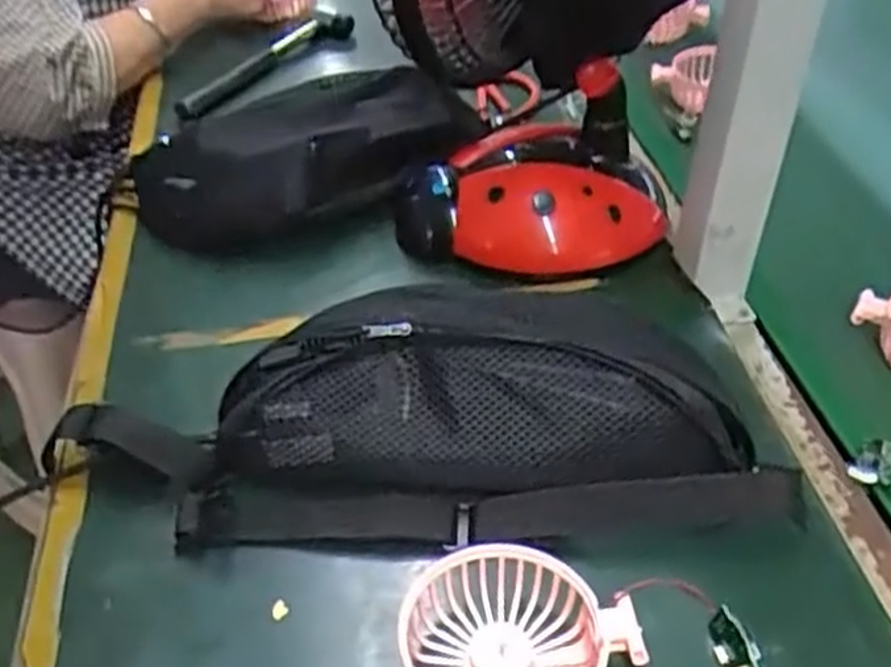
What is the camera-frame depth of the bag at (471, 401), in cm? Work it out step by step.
Edge pixels: (45, 466), (780, 466)
True size across the view ≈ 39.7 cm
Size in pixels = 780 − 45 = 735 px
Focal length ≈ 910 px
Depth = focal length × true size / size in pixels = 910 × 39.7 / 735 = 49.2 cm
